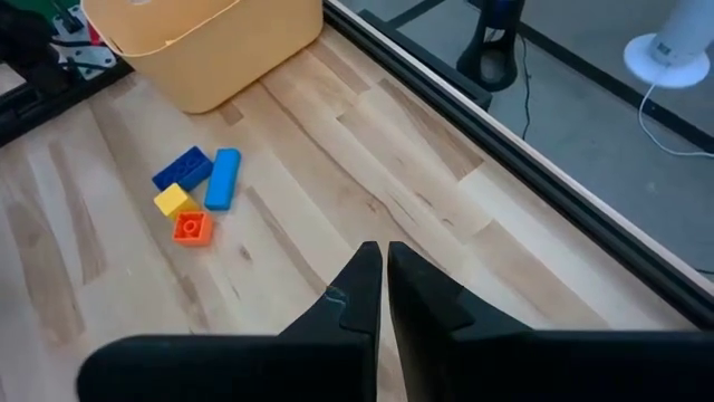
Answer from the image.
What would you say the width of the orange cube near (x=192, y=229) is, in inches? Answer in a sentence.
The breadth of the orange cube near (x=192, y=229) is about 1.5 in.
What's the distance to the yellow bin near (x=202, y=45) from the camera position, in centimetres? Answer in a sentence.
Measured from the camera, the yellow bin near (x=202, y=45) is 39.7 cm away.
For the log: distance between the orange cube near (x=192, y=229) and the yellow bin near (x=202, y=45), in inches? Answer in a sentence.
The distance of the orange cube near (x=192, y=229) from the yellow bin near (x=202, y=45) is about 8.0 in.
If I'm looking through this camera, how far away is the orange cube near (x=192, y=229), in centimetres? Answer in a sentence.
Looking through the camera, the orange cube near (x=192, y=229) is about 39.1 cm away.
